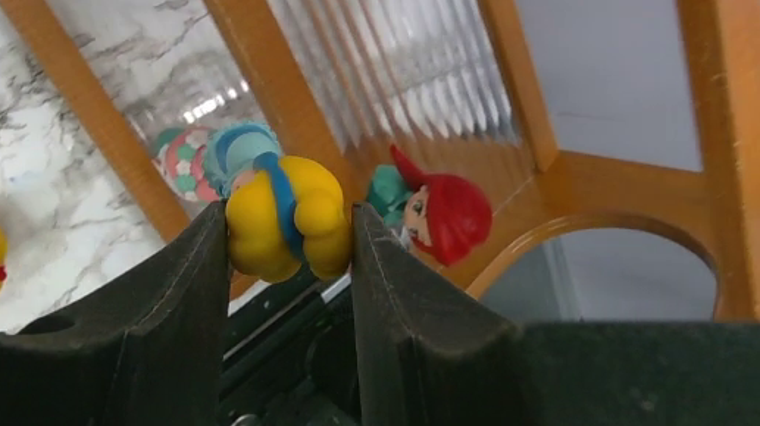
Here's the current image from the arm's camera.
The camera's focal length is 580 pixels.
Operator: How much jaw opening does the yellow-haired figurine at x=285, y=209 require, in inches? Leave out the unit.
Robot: 1.1
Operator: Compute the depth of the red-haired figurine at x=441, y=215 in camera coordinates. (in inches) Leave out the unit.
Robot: 8.5
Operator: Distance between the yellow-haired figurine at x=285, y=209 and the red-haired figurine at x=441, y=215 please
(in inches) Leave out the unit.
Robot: 4.0
